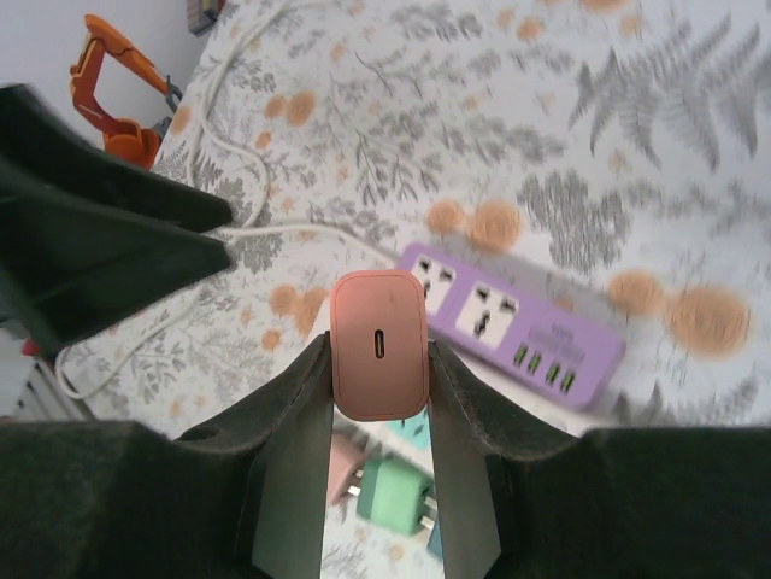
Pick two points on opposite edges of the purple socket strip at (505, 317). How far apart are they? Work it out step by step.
Real span: about 4.7 cm
Edges: (485, 358), (519, 291)
Span in pixels = sqrt((519 - 485)^2 + (358 - 291)^2) = 75 px
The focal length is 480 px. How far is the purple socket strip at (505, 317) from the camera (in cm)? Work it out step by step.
Depth = focal length * real span / span in pixels = 480 * 4.7 / 75 = 30.1 cm
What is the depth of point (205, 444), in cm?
6.7
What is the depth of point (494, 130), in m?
0.368
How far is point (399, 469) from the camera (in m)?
0.323
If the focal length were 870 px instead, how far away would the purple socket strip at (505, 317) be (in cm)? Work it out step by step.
Depth = focal length * real span / span in pixels = 870 * 4.7 / 75 = 54.5 cm
